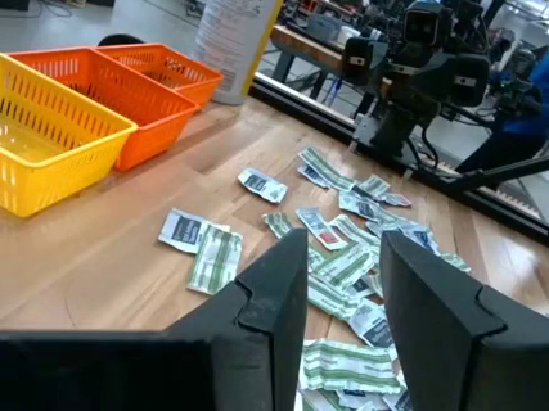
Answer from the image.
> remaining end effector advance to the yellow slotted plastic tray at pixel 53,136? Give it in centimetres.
27.4 cm
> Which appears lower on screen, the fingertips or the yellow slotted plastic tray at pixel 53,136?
the fingertips
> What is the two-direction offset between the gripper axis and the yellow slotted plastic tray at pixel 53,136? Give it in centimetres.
24.5 cm left; 3.3 cm down
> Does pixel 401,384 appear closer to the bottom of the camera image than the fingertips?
yes
